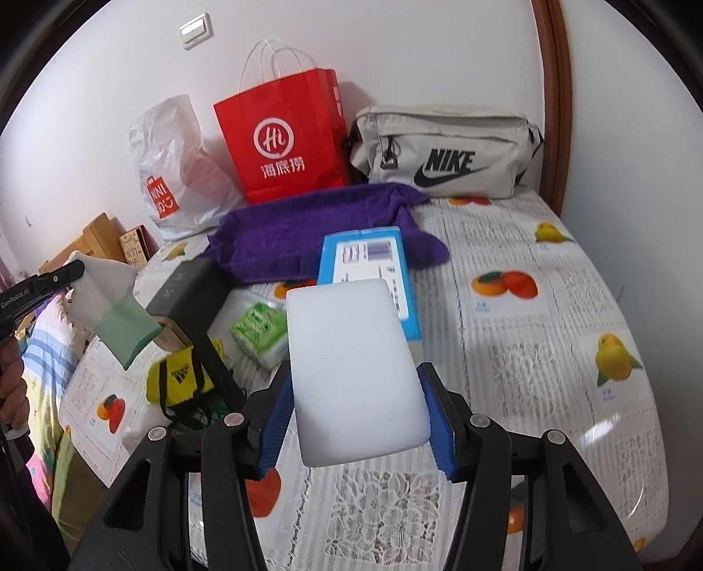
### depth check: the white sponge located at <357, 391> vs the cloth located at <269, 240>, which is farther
the cloth

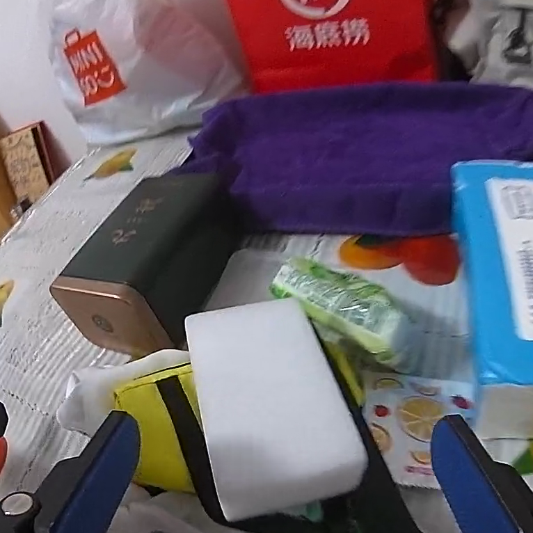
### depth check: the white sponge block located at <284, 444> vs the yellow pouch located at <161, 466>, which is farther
the yellow pouch

